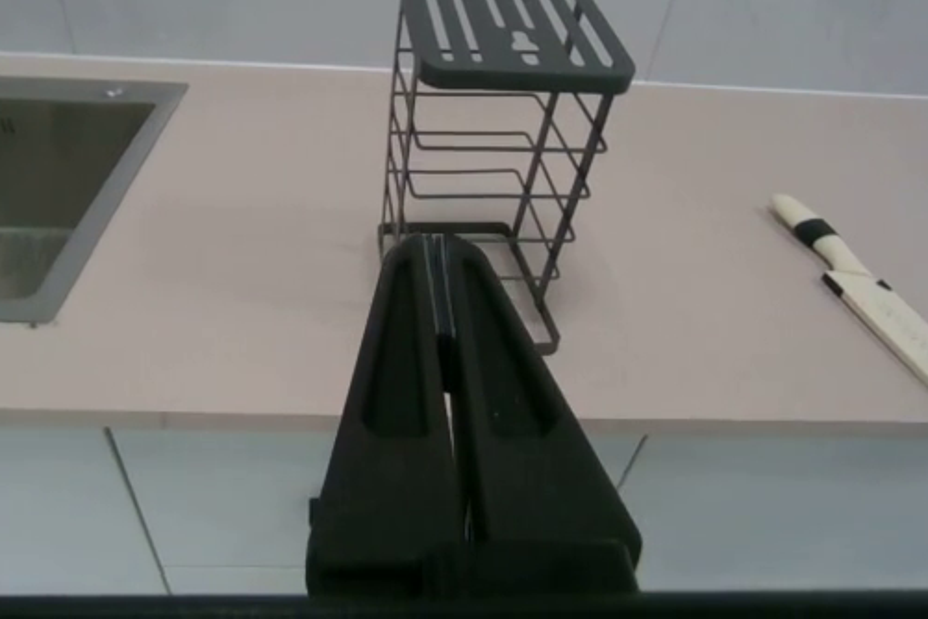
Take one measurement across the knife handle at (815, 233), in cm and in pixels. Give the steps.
Actual size ≈ 11.1 cm
Opposite edges: (772, 198), (865, 275)
Size in the image = sqrt((865 - 772)^2 + (275 - 198)^2) = 121 px
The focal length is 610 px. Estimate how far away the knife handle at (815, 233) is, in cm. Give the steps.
Distance from the camera = focal length * actual size / size in the image = 610 * 11.1 / 121 = 56.0 cm
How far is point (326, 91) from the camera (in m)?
0.727
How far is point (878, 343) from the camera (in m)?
0.454
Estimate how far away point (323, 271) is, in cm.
47.1
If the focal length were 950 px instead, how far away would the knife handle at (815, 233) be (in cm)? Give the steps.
Distance from the camera = focal length * actual size / size in the image = 950 * 11.1 / 121 = 87.1 cm
